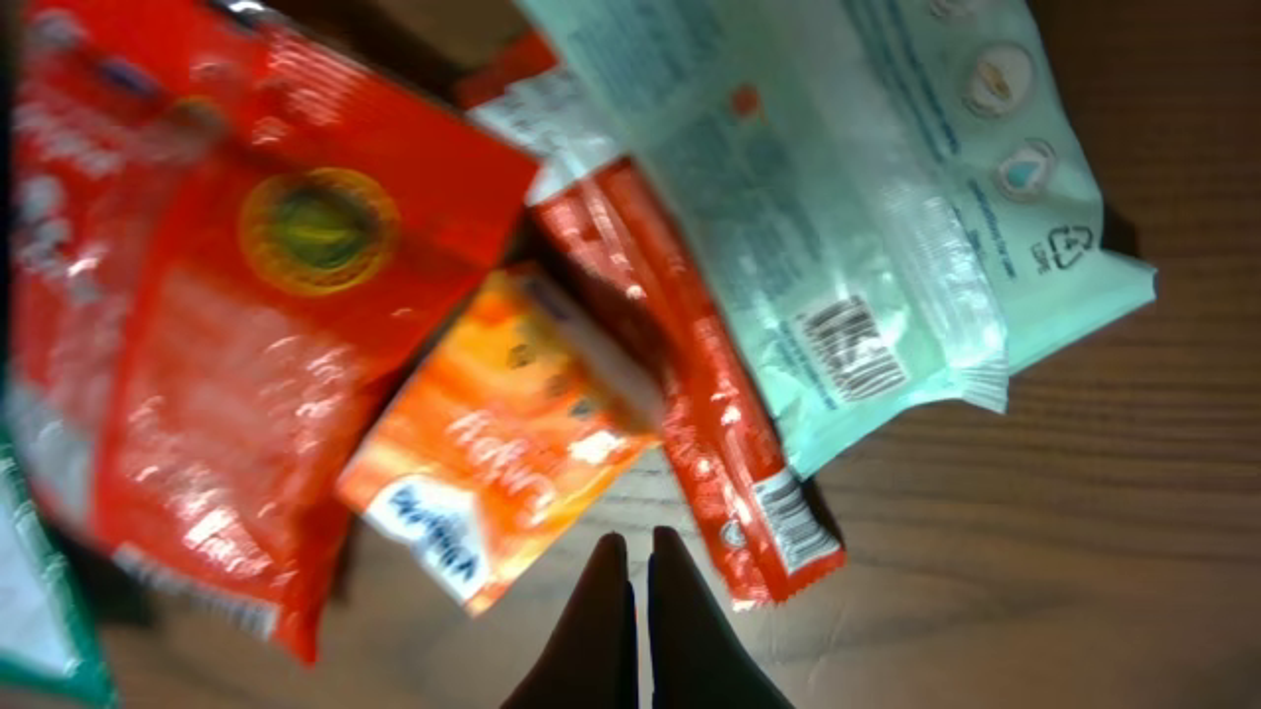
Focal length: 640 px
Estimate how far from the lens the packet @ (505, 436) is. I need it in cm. The depth is 14.0 centimeters.
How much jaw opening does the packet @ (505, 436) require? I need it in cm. 4.8 centimeters wide.
